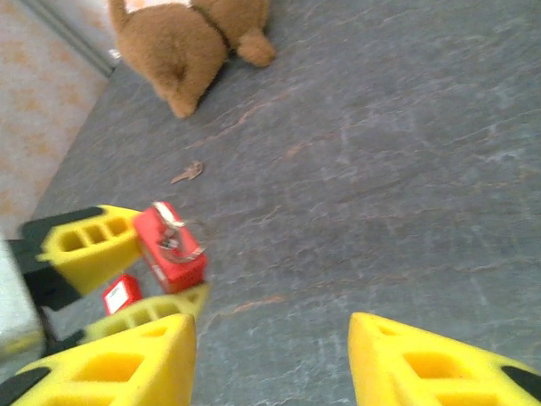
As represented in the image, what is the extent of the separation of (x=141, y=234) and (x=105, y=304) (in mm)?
288

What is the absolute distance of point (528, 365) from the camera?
8.45 inches

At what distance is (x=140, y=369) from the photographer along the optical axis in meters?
0.07

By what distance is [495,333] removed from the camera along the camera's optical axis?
230 millimetres

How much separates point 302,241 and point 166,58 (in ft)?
1.06

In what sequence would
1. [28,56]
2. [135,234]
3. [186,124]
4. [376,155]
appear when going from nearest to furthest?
1. [135,234]
2. [376,155]
3. [186,124]
4. [28,56]

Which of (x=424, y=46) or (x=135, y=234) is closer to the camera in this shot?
(x=135, y=234)

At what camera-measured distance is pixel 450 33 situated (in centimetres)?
37.0

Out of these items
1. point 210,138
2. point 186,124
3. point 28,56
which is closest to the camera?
point 210,138

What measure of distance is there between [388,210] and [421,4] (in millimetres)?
280

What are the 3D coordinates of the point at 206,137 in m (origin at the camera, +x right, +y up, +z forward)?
(-0.091, 0.093, 0.496)

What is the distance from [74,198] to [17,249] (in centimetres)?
50.9

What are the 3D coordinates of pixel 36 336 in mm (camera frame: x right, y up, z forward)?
(-62, -36, 92)

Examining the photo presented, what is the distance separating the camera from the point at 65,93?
78.3 centimetres

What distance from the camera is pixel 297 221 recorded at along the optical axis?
35.1 cm

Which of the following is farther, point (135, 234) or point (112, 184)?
point (112, 184)

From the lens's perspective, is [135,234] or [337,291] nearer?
[135,234]

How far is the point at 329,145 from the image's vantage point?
37.7cm

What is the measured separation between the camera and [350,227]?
31.9cm

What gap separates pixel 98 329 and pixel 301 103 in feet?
1.16

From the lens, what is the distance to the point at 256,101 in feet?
1.57

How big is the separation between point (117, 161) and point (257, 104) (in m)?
0.27

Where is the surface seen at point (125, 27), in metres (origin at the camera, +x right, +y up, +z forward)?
(-0.198, 0.239, 0.466)
